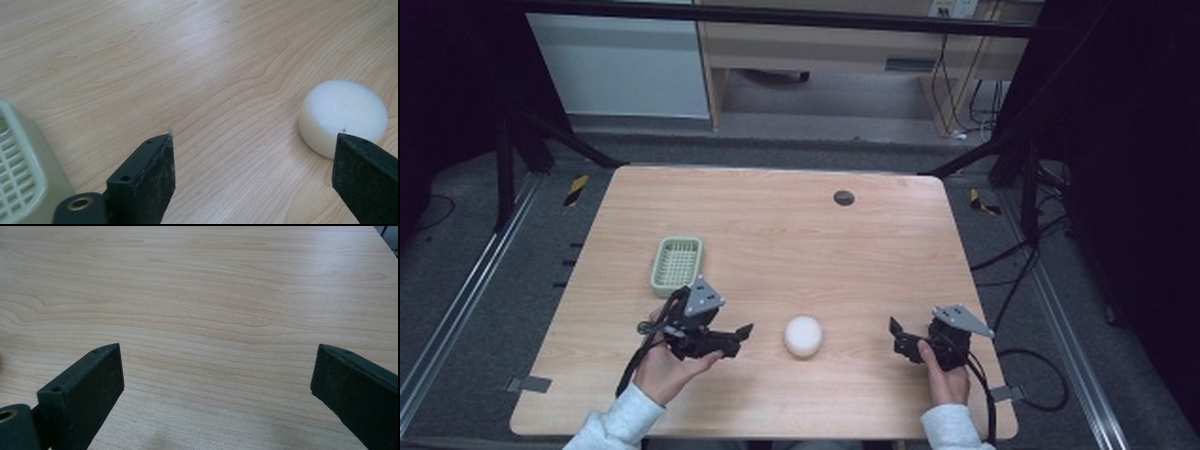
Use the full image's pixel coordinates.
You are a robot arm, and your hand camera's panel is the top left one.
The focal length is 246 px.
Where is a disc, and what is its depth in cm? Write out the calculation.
Pixel: (342, 115)
Endpoints: (300, 130), (381, 101)
Apparent span = √((381 - 300)² + (130 - 101)²) = 86 px
Actual span ≈ 6.6 cm
Distance = focal length × actual span / apparent span = 246 × 6.6 / 86 = 18.9 cm
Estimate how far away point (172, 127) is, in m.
0.221
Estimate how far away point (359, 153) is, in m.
0.084
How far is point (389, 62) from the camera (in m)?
0.264
